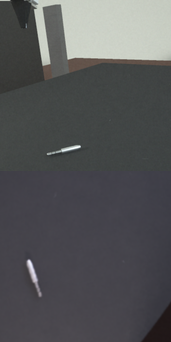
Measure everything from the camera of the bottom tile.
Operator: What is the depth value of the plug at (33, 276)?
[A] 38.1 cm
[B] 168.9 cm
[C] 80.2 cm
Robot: [A] 38.1 cm
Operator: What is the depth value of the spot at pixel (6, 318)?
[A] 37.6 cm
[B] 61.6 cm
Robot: [A] 37.6 cm
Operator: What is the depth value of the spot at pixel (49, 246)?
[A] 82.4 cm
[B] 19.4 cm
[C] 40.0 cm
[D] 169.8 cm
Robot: [C] 40.0 cm
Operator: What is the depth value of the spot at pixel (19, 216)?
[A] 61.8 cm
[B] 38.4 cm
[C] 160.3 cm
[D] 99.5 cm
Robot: [B] 38.4 cm
